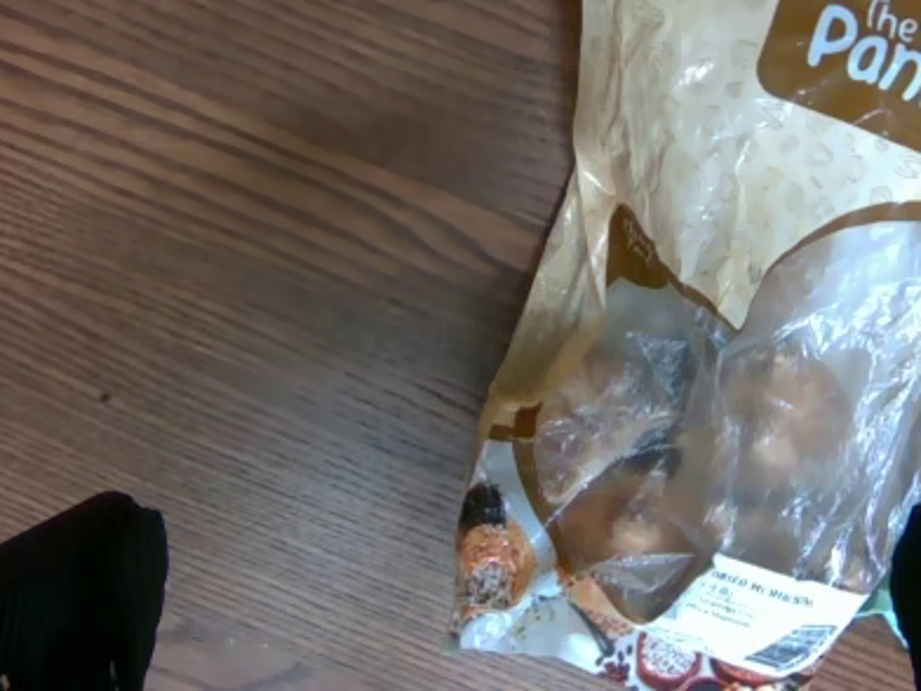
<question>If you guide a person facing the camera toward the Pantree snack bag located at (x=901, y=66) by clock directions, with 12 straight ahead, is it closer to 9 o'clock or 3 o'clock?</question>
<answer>9 o'clock</answer>
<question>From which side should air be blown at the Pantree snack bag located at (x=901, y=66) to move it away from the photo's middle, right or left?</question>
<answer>Left</answer>
